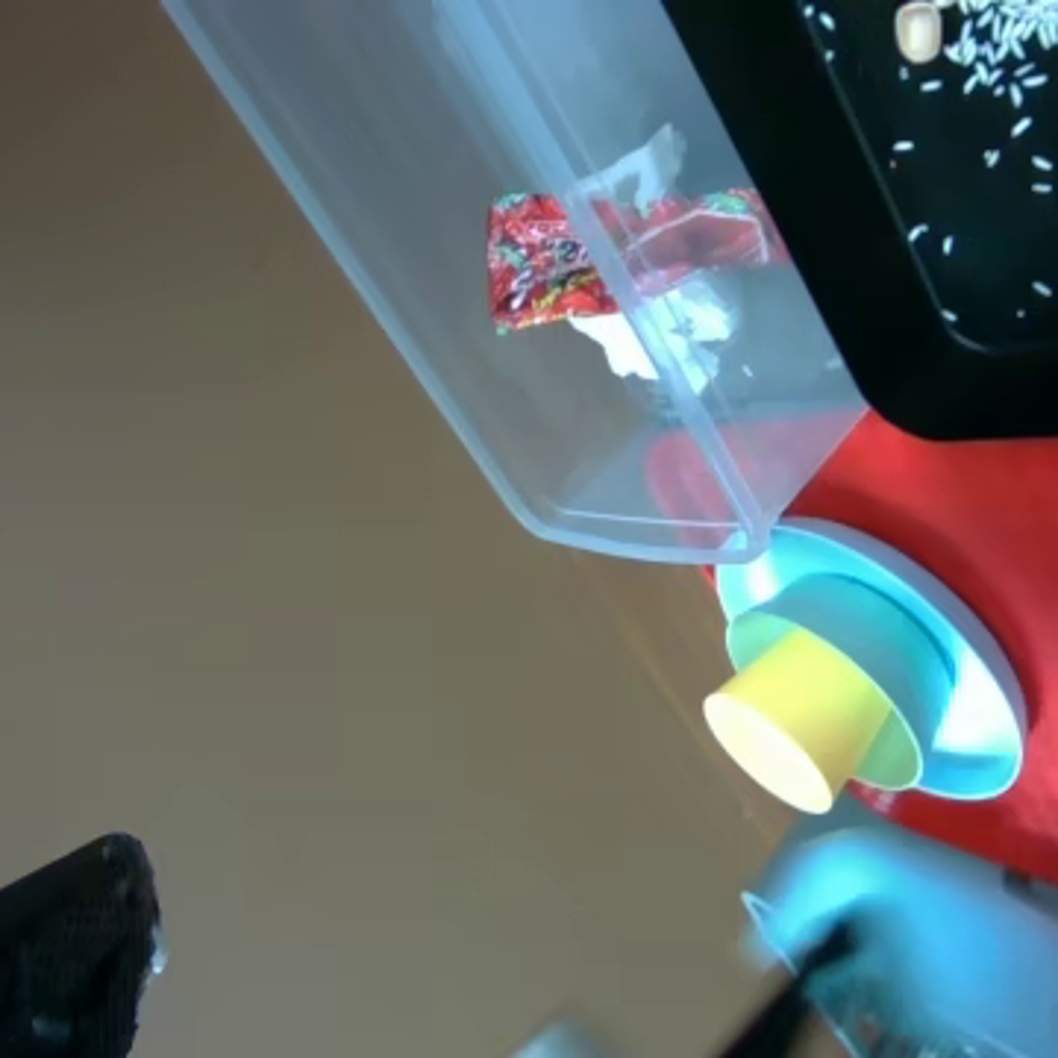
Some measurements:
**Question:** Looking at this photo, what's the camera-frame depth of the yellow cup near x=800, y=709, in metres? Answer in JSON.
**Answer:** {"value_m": 0.433}

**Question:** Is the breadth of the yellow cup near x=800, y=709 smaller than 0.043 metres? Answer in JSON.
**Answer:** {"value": false}

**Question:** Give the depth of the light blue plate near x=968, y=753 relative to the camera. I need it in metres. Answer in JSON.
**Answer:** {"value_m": 0.474}

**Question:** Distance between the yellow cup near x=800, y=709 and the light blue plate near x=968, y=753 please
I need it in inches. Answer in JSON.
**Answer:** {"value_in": 4.1}

